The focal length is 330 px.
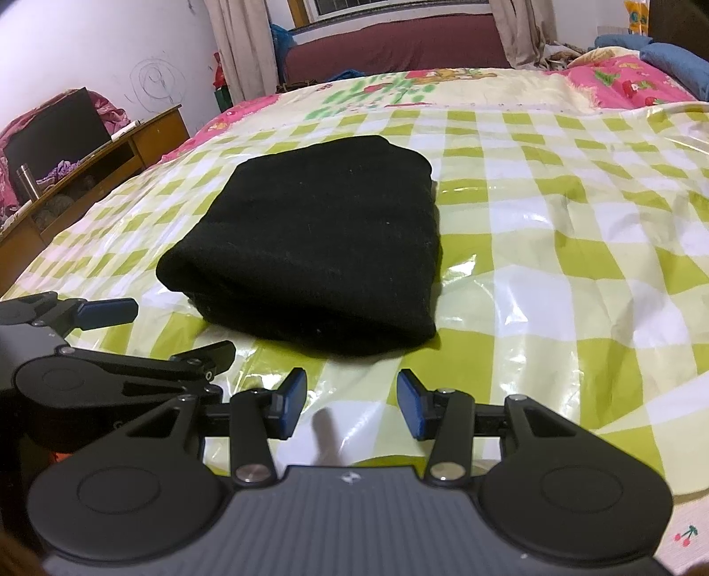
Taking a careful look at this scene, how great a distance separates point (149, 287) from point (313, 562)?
1.142ft

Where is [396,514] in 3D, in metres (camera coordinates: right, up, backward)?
(0.008, -0.036, -0.045)

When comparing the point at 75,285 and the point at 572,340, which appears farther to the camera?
the point at 75,285

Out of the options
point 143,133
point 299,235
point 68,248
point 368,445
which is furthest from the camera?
point 143,133

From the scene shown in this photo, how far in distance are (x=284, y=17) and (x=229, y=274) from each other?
2.489m

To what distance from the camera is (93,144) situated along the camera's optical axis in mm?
1143

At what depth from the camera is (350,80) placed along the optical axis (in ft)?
3.438

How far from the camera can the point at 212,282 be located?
227 millimetres

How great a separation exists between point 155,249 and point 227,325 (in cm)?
22.8

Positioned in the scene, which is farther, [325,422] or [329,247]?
[329,247]

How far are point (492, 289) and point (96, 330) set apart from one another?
38.3cm

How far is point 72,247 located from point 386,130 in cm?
72.1

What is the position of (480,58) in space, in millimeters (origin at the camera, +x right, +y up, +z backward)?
(771, 1387, -1451)

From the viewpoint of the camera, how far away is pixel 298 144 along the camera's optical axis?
1.807ft

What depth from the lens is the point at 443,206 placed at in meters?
0.302

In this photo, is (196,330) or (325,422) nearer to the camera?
(325,422)

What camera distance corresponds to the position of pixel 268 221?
0.254 meters

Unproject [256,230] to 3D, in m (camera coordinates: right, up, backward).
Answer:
(-0.070, 0.049, -0.241)

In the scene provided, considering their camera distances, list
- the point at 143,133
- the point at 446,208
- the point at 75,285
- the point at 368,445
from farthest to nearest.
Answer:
the point at 143,133, the point at 75,285, the point at 446,208, the point at 368,445

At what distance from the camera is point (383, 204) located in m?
0.270

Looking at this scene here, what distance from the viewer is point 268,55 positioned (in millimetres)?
1777

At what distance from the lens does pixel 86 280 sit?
15.59 inches

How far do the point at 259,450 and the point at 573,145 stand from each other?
0.538 m
